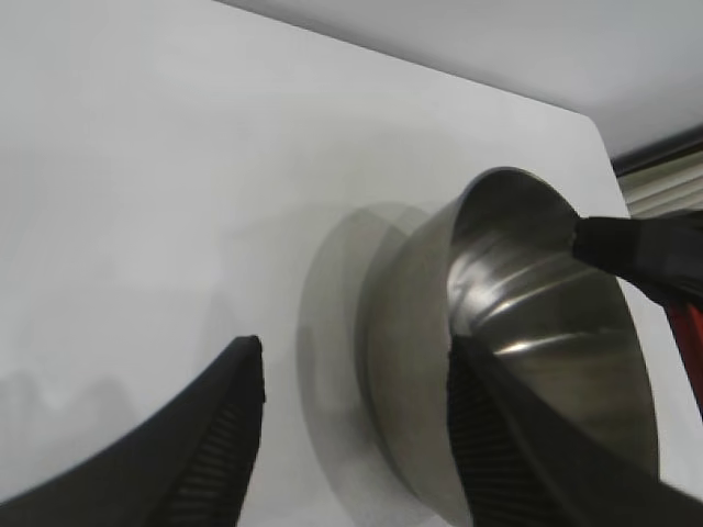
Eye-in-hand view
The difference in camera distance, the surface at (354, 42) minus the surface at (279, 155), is 9.6 centimetres.
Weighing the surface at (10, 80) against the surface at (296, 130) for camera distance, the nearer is the surface at (10, 80).
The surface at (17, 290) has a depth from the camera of 21.4 centimetres.
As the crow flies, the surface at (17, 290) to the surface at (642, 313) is 57.8 centimetres.
